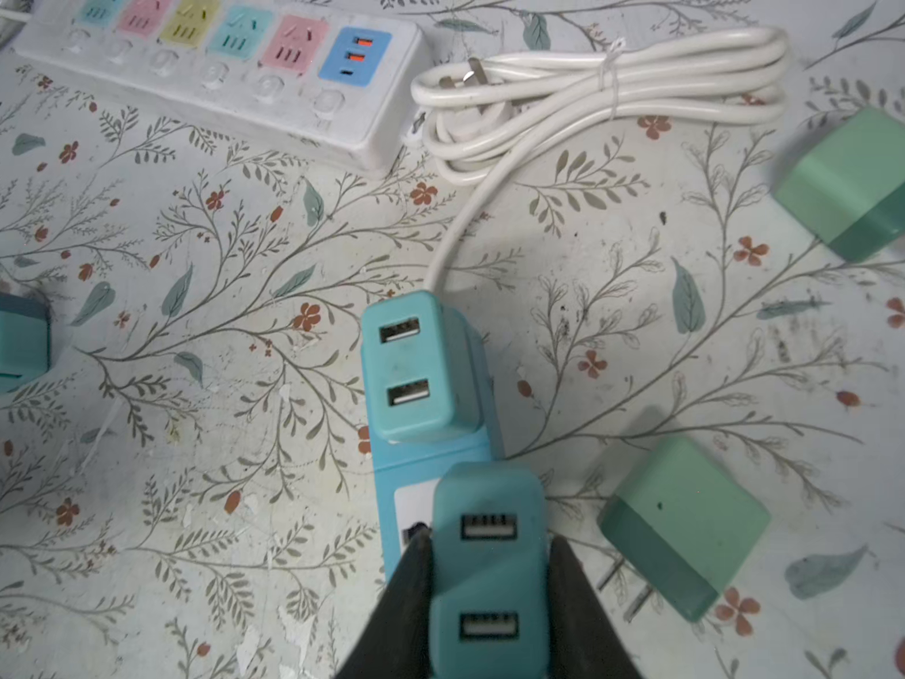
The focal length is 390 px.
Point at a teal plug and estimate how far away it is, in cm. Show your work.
Location: (490, 615)
Edge pixels: (433, 574), (546, 574)
Span in the image = 546 - 433 = 113 px
Actual span ≈ 2.4 cm
Distance = focal length * actual span / span in the image = 390 * 2.4 / 113 = 8.3 cm
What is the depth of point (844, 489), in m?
0.150
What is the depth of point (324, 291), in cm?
21.4
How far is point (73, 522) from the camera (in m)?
0.208
